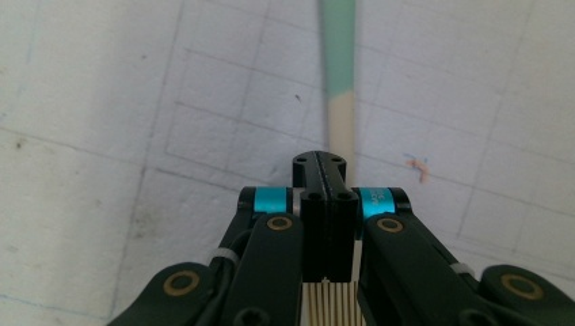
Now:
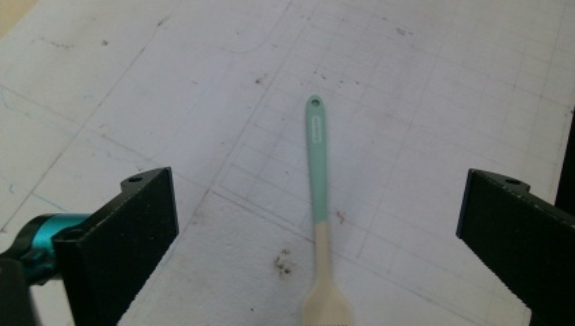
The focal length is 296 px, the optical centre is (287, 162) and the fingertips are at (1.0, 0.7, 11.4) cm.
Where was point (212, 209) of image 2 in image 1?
[164, 204]
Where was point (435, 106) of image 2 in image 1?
out of view
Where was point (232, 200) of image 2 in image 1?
[199, 177]
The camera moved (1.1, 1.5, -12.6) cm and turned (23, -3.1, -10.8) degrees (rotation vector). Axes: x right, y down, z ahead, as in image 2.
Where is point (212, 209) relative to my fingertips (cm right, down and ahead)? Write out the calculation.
Same point in image 1: (164, 204)
Lens distortion: small
Corrected for the turn = (164, 204) rotated by (-23, 3.1, 10.8) degrees = (149, 310)
Parallax in y = 310 - 209 = 101 px
Pixels from centre = 310 - 162 = 148 px
Depth = (focal length × move down - pixels from centre × move ahead) / parallax = (296 × 1.5 - 148 × (-12.6)) / 101 = (444 - (-1864.8)) / 101 = 2308.8 / 101 = 22.9 cm
Right of the camera = (x - centre x) × depth / focal length = (212 - 287) × 22.9 / 296 = -5.8 cm
Down from the camera = (y - centre y) × depth / focal length = (209 - 162) × 22.9 / 296 = 3.6 cm
Offset = (right, down, depth) - fingertips = (-5.8, 3.6, 22.9) - (1.0, 0.7, 11.4) = (-6.8, 2.9, 11.5) cm
Is that point where the fingertips would close? no
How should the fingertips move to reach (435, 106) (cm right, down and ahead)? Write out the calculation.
Same point in image 1: out of view, so can't triangulate
Depth by eye ≈ 25.6 cm
Right of the camera ≈ 13.0 cm
Down from the camera ≈ -4.9 cm
Offset = (right, down, depth) - fingertips = (13.0, -4.9, 25.6) - (1.0, 0.7, 11.4) = (12.0, -5.6, 14.2) cm
Is that point where the fingertips would close? no
